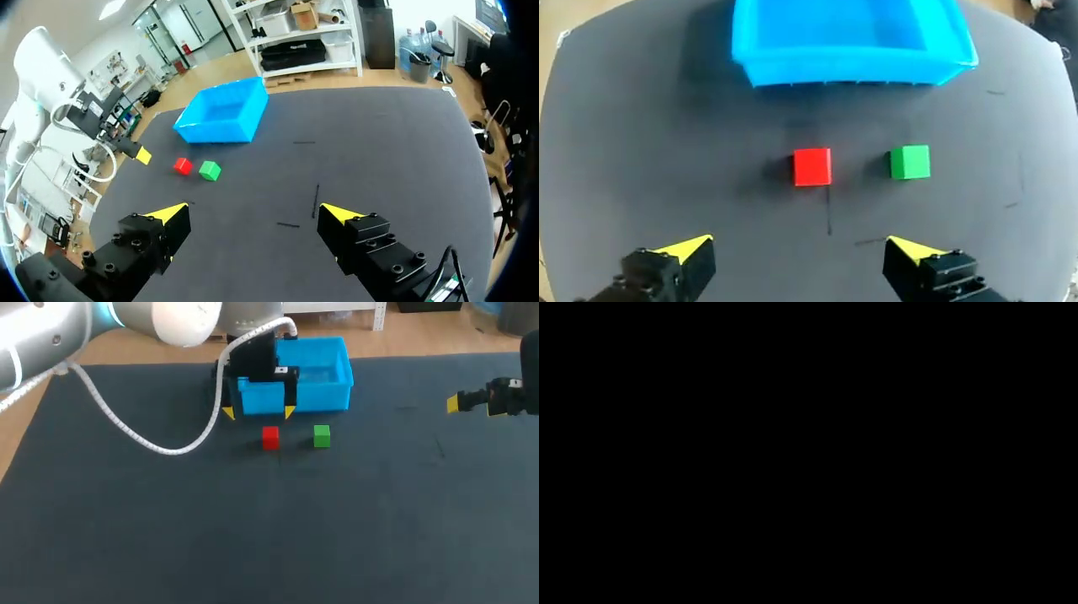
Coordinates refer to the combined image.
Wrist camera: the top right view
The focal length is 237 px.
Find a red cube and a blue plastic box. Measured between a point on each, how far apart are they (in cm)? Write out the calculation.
Red cube: at (812, 166), depth: about 19.5 cm
Blue plastic box: at (842, 65), depth: about 19.1 cm
Gap across the image: about 9.0 cm
Depth gap = 19.5 - 19.1 = 0.4 cm
Distance = sqrt(gap across the image^2 + depth gap^2) = sqrt(9.0^2 + 0.4^2) = 9.0 cm
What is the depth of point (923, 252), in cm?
7.8
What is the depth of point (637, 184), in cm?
21.8
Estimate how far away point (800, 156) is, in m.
0.196
